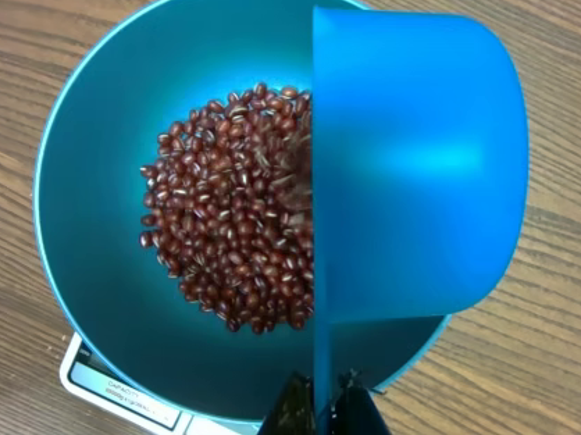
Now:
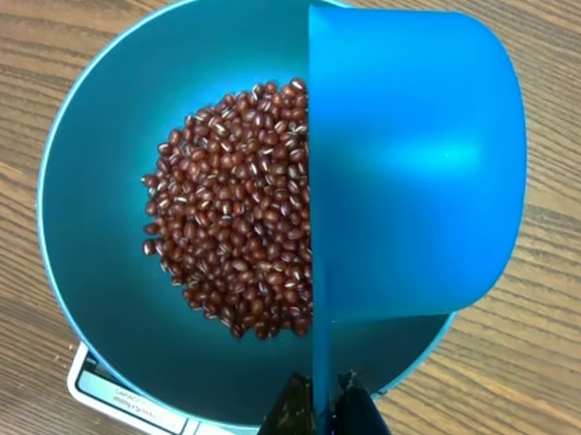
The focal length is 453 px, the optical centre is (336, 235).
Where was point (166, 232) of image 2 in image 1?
[163, 224]
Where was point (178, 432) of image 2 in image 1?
[171, 426]
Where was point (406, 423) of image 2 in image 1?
[400, 420]
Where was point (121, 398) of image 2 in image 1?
[114, 390]
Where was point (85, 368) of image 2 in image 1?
[78, 360]
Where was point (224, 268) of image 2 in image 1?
[221, 261]
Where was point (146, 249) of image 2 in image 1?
[143, 241]
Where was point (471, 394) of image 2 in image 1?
[465, 392]
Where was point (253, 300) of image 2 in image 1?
[249, 294]
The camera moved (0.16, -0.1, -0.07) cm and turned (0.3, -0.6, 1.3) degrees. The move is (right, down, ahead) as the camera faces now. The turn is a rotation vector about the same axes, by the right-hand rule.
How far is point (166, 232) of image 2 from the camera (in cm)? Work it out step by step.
Same point in image 1: (163, 224)
Lens distortion: small
Without the rotation = (163, 224) rotated by (-0.3, 0.6, -1.3) degrees = (168, 230)
Shift in x = 168 - 166 = 2 px, too small to triangulate
Depth ≈ 21.7 cm
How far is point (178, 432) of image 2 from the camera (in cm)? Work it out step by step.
Same point in image 1: (171, 426)
Lens distortion: small
Without the rotation = (171, 426) rotated by (-0.3, 0.6, -1.3) degrees = (180, 432)
Shift in x = 180 - 178 = 2 px, too small to triangulate
Depth ≈ 25.8 cm
